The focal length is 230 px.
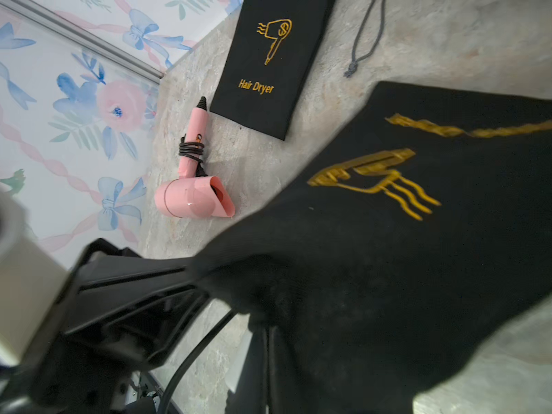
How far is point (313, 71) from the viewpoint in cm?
32.4

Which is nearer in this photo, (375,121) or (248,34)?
(375,121)

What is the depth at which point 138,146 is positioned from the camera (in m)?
0.74

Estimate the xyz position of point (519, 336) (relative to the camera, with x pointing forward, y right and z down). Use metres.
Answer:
(0.172, 0.176, 0.088)

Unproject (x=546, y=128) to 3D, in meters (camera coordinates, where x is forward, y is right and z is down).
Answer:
(0.165, 0.187, -0.051)

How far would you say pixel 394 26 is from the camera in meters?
0.26

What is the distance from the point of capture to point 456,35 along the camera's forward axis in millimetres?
220

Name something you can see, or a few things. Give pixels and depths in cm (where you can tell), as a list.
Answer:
- pink hair dryer (192, 196): 37.9 cm
- black pouch (402, 251)

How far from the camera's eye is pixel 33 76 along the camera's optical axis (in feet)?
1.84

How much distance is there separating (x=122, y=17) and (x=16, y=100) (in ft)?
1.03

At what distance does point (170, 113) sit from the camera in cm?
63.7

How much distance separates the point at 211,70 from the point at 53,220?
544 millimetres

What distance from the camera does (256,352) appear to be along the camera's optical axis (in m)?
0.08

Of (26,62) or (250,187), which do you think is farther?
(26,62)

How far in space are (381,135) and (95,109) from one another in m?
0.77

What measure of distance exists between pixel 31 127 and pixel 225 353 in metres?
0.69

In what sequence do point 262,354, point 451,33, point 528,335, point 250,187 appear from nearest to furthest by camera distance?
point 262,354, point 528,335, point 451,33, point 250,187

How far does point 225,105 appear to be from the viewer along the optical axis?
0.44m
